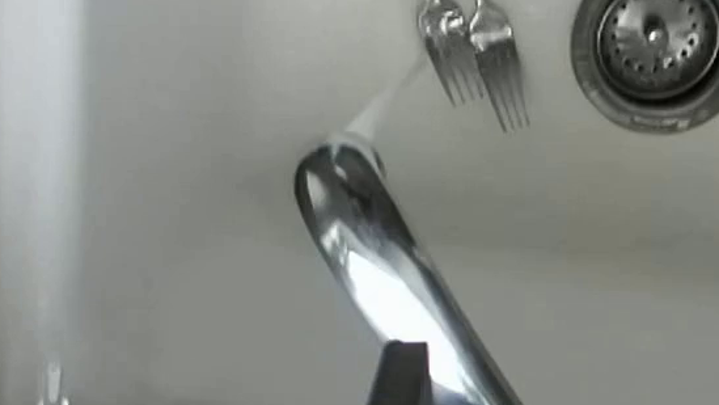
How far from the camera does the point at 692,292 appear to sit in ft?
1.981

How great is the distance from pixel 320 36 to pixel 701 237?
0.274 meters

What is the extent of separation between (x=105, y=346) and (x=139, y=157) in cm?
9.3

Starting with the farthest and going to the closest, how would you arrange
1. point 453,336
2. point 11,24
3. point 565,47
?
point 565,47
point 11,24
point 453,336

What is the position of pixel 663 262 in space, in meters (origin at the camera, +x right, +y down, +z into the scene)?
(0.199, 0.039, 0.608)

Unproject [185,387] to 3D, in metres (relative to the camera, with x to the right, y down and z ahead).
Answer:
(-0.081, 0.088, 0.470)

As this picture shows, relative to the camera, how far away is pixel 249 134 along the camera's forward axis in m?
0.614

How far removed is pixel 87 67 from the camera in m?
0.455

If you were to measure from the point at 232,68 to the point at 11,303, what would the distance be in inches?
7.71

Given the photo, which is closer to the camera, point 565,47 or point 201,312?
point 201,312

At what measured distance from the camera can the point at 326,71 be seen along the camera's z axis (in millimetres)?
615

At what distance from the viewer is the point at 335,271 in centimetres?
28.7

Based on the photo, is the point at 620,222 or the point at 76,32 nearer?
the point at 76,32

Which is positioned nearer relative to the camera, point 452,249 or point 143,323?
point 143,323

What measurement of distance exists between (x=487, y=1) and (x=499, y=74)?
0.044 m

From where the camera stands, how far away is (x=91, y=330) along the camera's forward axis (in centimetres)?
47.3

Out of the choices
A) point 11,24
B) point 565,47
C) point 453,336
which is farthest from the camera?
point 565,47

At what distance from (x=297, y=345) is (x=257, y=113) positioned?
0.201 meters

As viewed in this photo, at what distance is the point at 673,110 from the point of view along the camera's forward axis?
597 millimetres

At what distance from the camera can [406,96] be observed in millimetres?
614

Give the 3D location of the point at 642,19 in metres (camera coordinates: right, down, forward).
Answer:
(0.178, -0.116, 0.593)

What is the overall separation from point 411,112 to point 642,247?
0.568 ft

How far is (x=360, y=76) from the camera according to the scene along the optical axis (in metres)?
0.614
